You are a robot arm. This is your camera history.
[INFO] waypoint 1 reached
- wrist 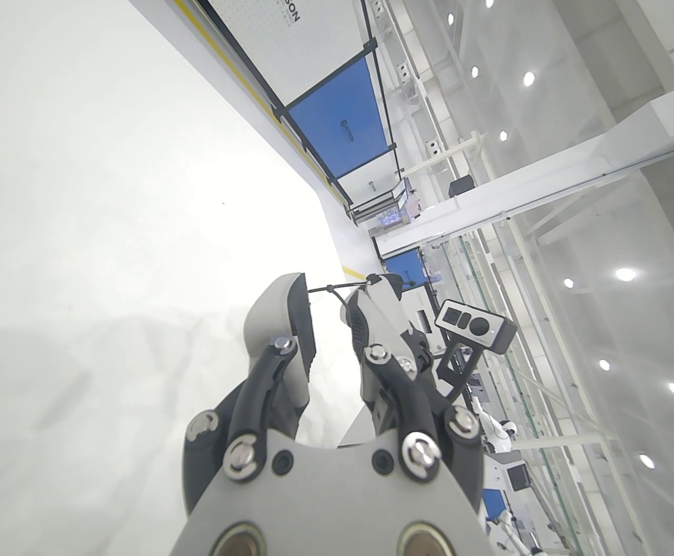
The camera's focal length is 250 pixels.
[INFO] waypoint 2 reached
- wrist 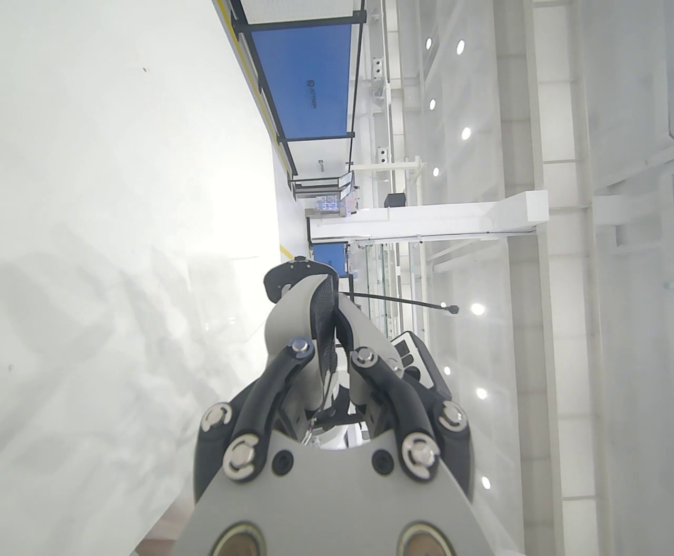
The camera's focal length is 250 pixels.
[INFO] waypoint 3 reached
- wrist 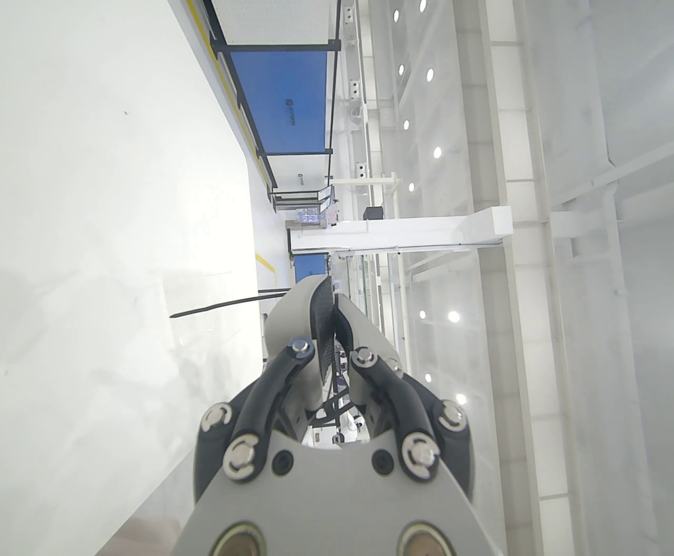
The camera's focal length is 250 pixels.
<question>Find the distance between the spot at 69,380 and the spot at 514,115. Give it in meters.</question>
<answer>Roughly 5.07 metres.</answer>
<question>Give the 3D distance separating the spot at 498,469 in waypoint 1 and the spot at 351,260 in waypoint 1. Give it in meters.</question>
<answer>Roughly 3.01 metres.</answer>
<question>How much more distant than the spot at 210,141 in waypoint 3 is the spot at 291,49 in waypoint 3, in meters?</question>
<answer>Roughly 1.33 metres.</answer>
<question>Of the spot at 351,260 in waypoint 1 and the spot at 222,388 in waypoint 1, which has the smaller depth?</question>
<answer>The spot at 222,388 in waypoint 1.</answer>
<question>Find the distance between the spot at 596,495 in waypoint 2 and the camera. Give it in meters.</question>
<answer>Roughly 3.03 metres.</answer>
